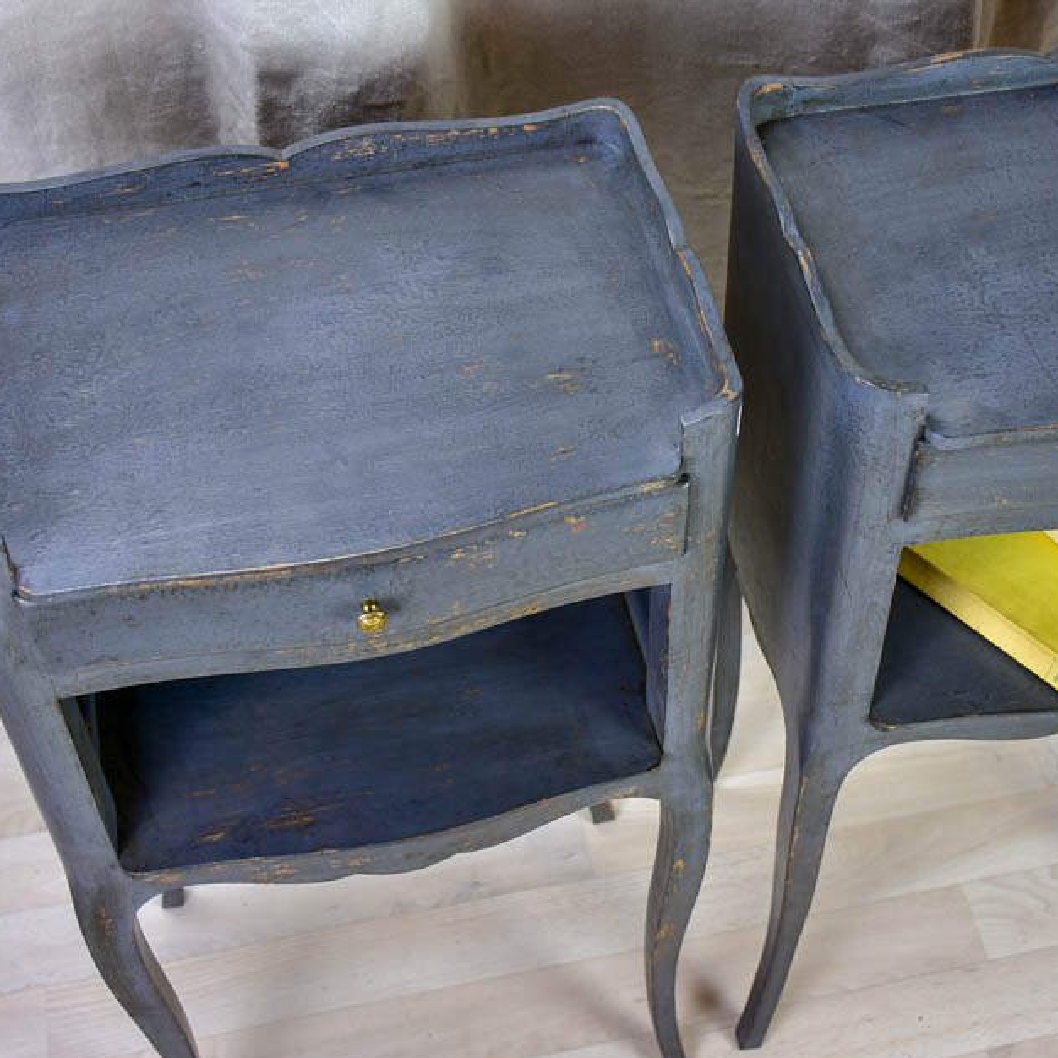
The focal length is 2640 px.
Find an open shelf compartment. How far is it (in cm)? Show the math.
Position in the image: (377, 742)
Endpoints: (114, 793), (641, 690)
Apparent size = sqrt((641 - 114)**2 + (793 - 690)**2) = 537 px
Real size ~ 29.3 cm
Depth = focal length * real size / apparent size = 2640 * 29.3 / 537 = 144.0 cm
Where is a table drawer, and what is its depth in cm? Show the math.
Position in the image: (338, 595)
Endpoints: (39, 658), (681, 528)
Apparent size = sqrt((681 - 39)**2 + (658 - 528)**2) = 655 px
Real size ~ 31.1 cm
Depth = focal length * real size / apparent size = 2640 * 31.1 / 655 = 125.3 cm
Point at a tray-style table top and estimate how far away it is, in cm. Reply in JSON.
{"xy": [308, 343], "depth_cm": 131.3}
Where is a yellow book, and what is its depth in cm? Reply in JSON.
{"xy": [1043, 612], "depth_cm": 149.8}
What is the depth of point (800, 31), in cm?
166.2
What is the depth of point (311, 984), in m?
1.749
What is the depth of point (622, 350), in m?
1.308
